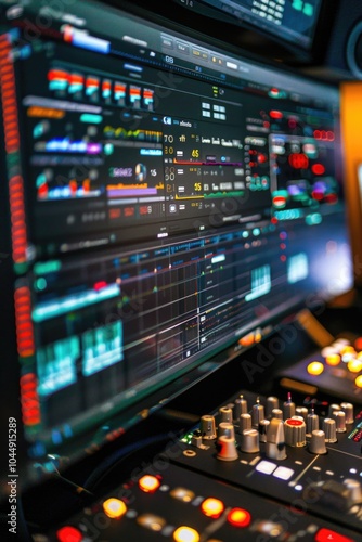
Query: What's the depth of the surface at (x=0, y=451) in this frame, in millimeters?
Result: 417 millimeters.
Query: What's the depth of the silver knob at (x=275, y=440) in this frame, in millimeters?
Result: 484 millimeters.
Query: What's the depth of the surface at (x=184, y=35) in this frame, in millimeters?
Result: 503 millimeters.
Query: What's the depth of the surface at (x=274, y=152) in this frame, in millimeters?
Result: 625 millimeters.
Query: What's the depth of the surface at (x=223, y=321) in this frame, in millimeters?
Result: 550 millimeters.
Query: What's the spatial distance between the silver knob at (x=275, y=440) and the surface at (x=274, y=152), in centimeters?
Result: 22.3 centimeters.
